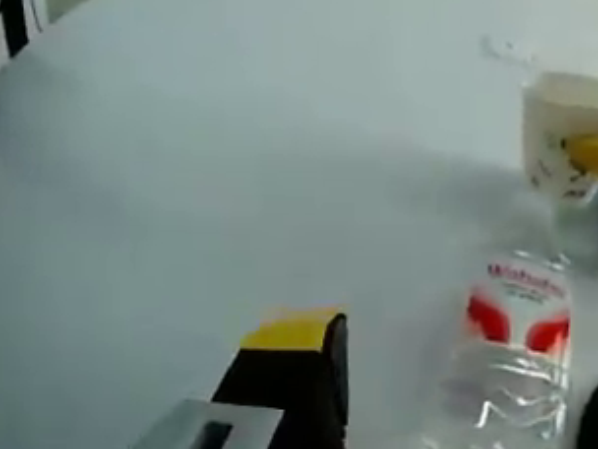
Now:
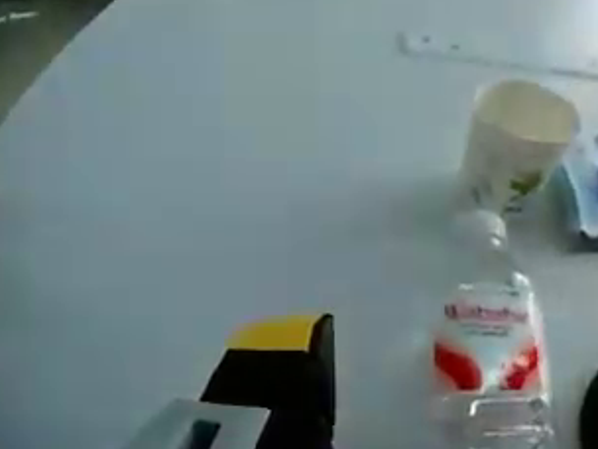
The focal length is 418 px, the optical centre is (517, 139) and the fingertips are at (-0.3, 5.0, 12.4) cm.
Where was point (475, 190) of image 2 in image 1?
[532, 176]
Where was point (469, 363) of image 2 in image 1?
[501, 318]
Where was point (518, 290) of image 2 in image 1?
[560, 269]
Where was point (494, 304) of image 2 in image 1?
[537, 273]
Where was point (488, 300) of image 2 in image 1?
[533, 268]
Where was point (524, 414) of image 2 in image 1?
[539, 384]
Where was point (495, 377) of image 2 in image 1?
[524, 336]
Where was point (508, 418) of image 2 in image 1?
[523, 385]
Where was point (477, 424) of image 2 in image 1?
[494, 379]
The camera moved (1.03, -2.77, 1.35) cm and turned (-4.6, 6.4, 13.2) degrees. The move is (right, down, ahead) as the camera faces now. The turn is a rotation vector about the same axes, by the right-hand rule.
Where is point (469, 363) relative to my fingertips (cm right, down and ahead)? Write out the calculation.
In image 1: (501, 318)
Lens distortion: too large to triangulate
Depth by eye ≈ 14.8 cm
Right of the camera ≈ -1.9 cm
Down from the camera ≈ 8.8 cm
From the fingertips = (right, down, depth) − fingertips = (-1.9, 8.8, 14.8) − (-0.3, 5.0, 12.4) = (-1.6, 3.8, 2.4) cm
Between the fingers? no
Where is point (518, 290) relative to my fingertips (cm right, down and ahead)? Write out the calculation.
In image 1: (560, 269)
Lens distortion: small
Corrected for the turn = (560, 269) rotated by (4.6, -6.4, -13.2) degrees = (537, 225)
Disparity in y = 225 − 290 = -65 px
Pixels from centre = 225 − 139 = 86 px
Depth = (focal length × move down − pixels from centre × move ahead) / disparity = (418 × (-2.77) − 86 × 1.35) / (-65) = (-1157.86 − 116.1) / (-65) = -1273.96 / (-65) = 19.6 cm
Right of the camera ≈ 0.1 cm
Down from the camera ≈ 7.4 cm
From the fingertips = (right, down, depth) − fingertips = (0.1, 7.4, 19.6) − (-0.3, 5.0, 12.4) = (0.4, 2.4, 7.2) cm
Between the fingers? no
